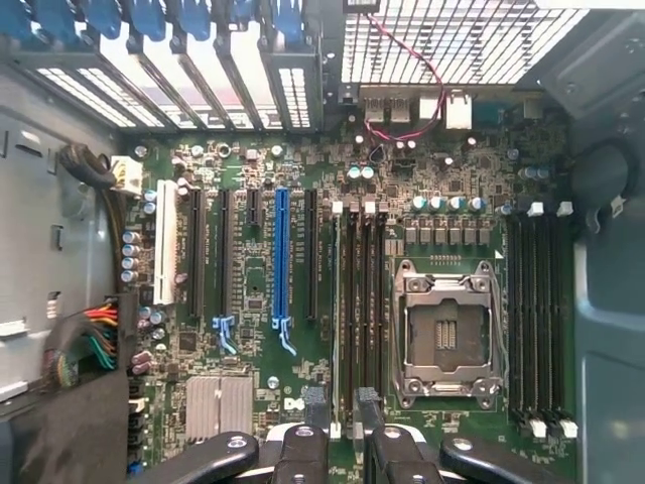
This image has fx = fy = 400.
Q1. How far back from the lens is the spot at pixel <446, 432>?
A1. 0.277 m from the camera.

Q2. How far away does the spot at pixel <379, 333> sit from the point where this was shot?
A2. 0.278 m from the camera.

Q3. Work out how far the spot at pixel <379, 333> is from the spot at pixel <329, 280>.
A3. That's roughly 0.051 m.

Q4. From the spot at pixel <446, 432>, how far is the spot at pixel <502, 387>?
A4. About 0.050 m, straight-line.

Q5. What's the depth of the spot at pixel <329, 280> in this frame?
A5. The camera is 0.283 m from the spot at pixel <329, 280>.

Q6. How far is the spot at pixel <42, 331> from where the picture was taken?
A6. Close to 0.216 m.

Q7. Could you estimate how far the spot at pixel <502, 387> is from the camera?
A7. It's about 0.276 m away.

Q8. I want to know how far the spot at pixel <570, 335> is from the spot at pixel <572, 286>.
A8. Just about 0.034 m.

